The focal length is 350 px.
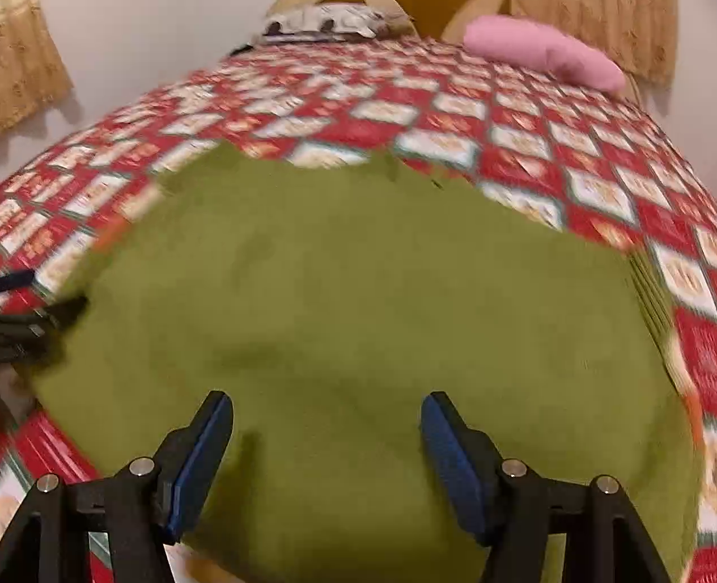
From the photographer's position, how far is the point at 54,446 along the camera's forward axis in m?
0.121

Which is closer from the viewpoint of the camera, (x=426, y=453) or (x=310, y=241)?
(x=426, y=453)

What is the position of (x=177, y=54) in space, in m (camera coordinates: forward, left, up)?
(1.529, 1.041, 1.458)

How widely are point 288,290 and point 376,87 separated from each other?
1.645 ft

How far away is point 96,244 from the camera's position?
8.86 inches

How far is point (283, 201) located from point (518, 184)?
0.710 ft

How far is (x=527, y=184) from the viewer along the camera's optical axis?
29.7cm

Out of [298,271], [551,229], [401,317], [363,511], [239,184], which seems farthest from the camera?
[239,184]

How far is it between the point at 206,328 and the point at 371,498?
0.120m

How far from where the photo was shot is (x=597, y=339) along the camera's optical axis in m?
0.163

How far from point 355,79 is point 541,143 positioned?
0.380 meters

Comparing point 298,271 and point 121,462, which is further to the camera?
point 298,271

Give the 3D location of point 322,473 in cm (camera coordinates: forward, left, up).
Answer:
(12.3, 1.3, -7.1)

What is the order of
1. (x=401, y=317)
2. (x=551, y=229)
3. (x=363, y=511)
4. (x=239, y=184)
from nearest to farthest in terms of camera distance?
(x=363, y=511) → (x=401, y=317) → (x=551, y=229) → (x=239, y=184)

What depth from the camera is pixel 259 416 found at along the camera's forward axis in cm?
14.0

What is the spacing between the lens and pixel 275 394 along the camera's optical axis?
0.147m

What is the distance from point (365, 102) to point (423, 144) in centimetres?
19.1

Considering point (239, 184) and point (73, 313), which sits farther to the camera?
point (239, 184)

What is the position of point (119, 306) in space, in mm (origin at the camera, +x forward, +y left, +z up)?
(184, 151, -8)

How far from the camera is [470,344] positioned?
164 millimetres

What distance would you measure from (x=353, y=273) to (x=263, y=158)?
20.8 cm

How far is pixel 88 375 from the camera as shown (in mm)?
150

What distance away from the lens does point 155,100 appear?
69.7cm
